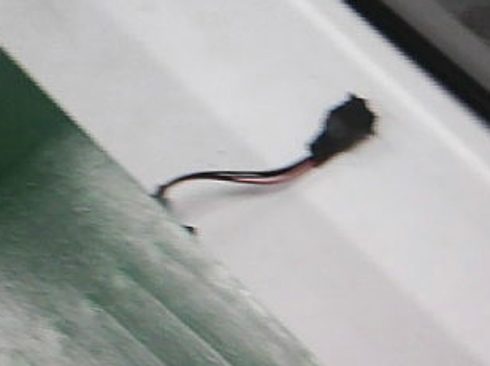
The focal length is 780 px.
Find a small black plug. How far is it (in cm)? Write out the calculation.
Pixel: (351, 121)
Endpoints: (309, 148), (368, 109)
Span in the image = √((368 − 309)² + (148 − 109)²) = 71 px
True span ≈ 3.6 cm
Distance = focal length × true span / span in the image = 780 × 3.6 / 71 = 39.5 cm
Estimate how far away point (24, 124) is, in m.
0.305
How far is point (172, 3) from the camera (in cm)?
42.3
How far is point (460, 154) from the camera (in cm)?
40.4
